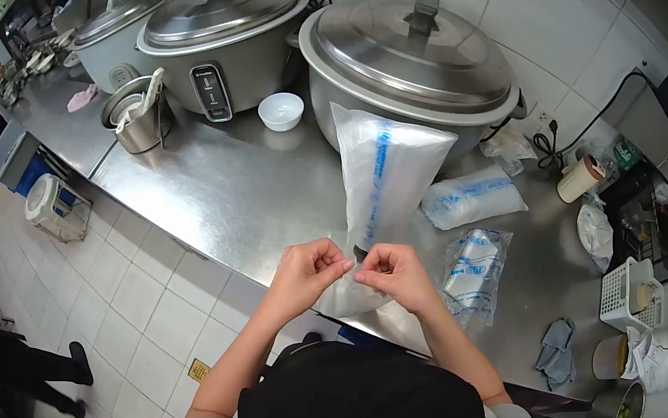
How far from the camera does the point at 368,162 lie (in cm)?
32.3

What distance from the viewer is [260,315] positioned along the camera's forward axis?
0.986ft

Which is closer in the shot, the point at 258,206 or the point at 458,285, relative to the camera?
the point at 458,285

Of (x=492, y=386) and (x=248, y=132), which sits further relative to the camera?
(x=248, y=132)

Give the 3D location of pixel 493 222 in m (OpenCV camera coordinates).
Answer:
(0.364, 0.026, 0.582)

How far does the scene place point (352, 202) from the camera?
1.279ft

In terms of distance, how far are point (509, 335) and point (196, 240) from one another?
0.690 m

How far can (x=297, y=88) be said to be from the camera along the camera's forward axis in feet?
2.380

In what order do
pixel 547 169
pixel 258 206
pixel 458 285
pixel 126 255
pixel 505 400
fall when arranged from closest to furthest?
pixel 505 400 < pixel 458 285 < pixel 258 206 < pixel 547 169 < pixel 126 255

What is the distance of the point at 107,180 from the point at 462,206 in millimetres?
841

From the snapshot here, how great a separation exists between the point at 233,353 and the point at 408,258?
239mm

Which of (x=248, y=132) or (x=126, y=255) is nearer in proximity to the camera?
(x=248, y=132)

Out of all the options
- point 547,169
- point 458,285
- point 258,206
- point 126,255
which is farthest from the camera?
point 126,255

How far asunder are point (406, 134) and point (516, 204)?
1.394 ft

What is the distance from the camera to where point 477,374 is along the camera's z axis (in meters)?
0.298

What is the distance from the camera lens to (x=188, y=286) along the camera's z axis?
1.269 m

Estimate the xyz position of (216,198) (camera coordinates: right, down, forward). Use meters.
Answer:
(-0.250, -0.024, 0.577)

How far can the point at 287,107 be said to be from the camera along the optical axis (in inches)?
26.05

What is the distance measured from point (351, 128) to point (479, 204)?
0.338 m

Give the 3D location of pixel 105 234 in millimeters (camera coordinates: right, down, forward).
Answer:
(-1388, 129, 1327)

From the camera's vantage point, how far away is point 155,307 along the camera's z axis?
1.203 metres

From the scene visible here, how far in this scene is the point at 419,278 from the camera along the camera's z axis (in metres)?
0.320

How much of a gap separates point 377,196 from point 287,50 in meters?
0.427
